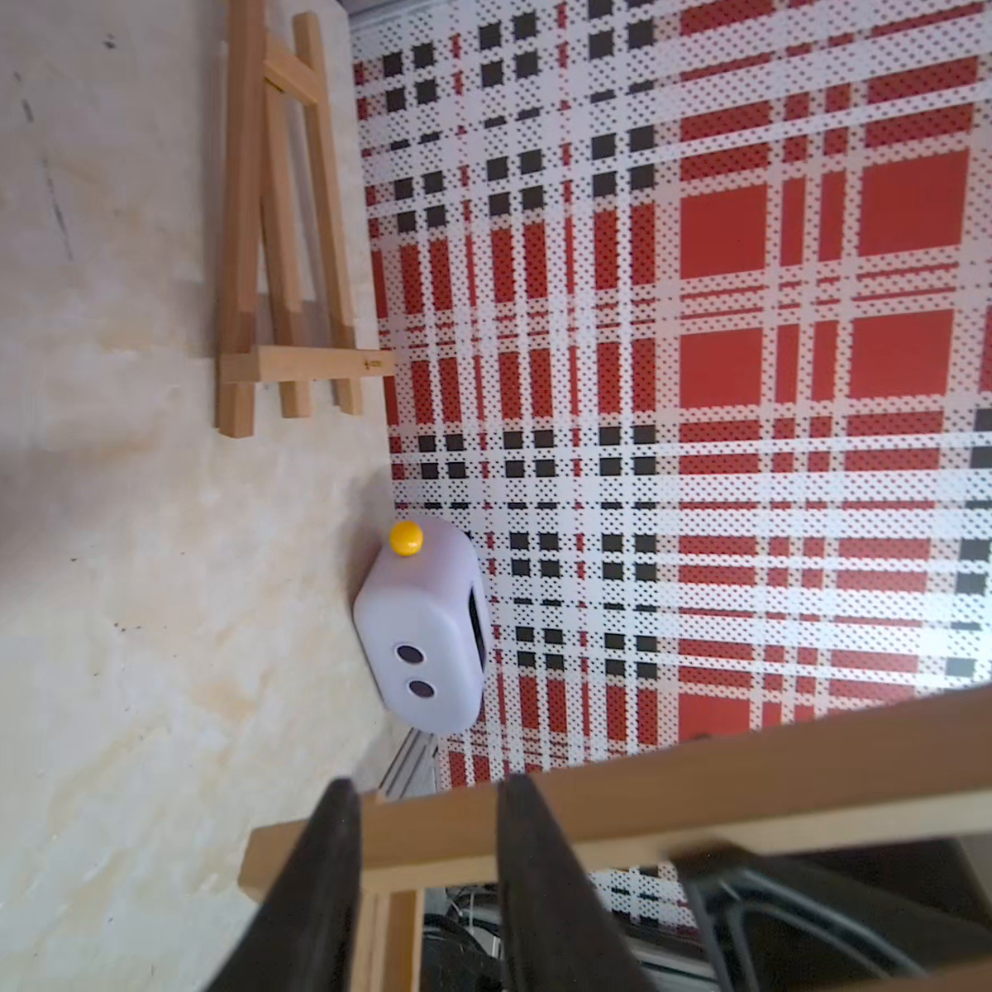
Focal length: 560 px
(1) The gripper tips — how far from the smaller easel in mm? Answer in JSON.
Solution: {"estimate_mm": 419}
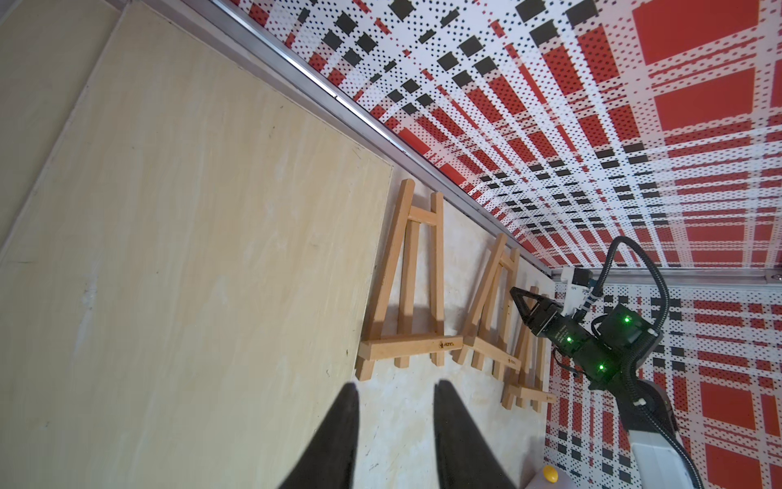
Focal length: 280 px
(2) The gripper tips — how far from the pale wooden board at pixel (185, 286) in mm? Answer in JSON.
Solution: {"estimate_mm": 249}
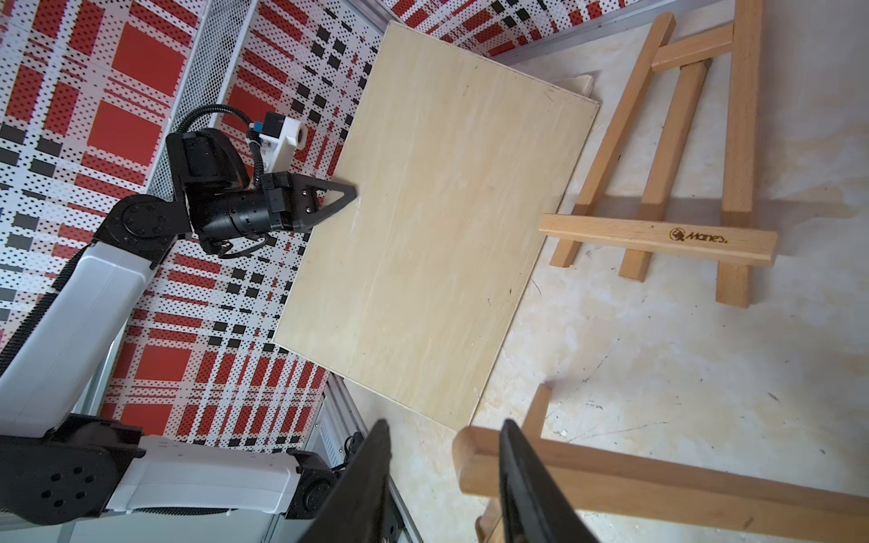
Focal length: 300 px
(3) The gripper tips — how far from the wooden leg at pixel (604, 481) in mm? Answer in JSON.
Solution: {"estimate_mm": 78}
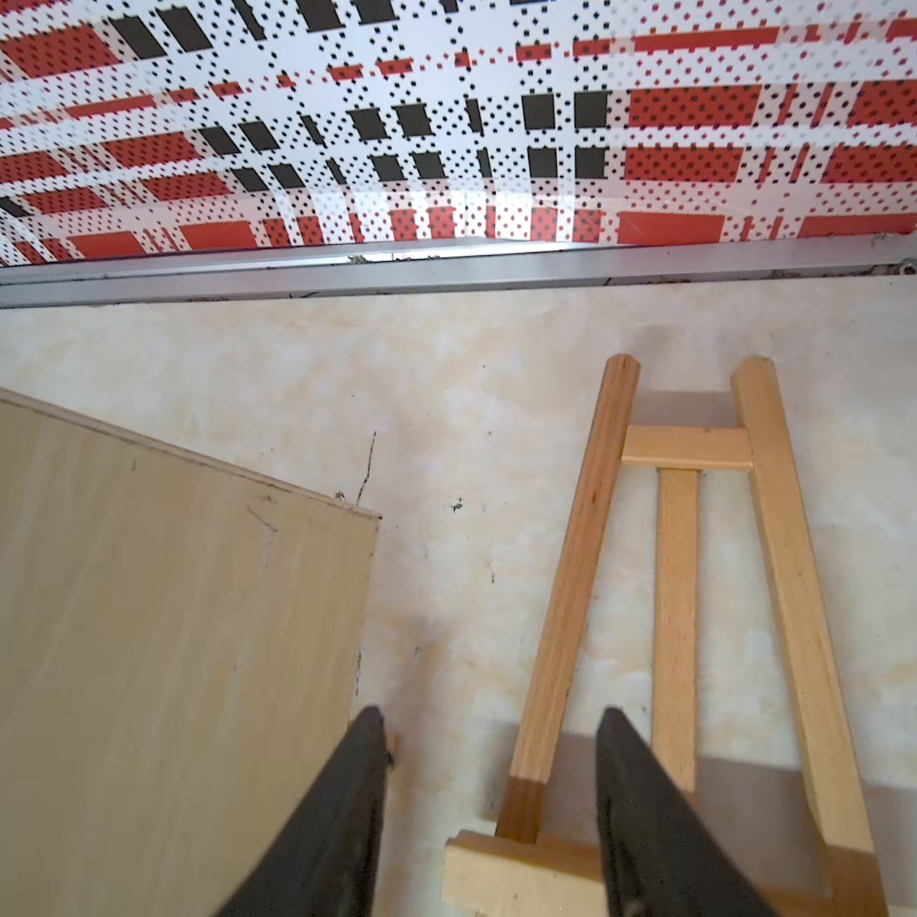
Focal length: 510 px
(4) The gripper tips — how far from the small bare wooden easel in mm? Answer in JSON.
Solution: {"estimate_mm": 155}
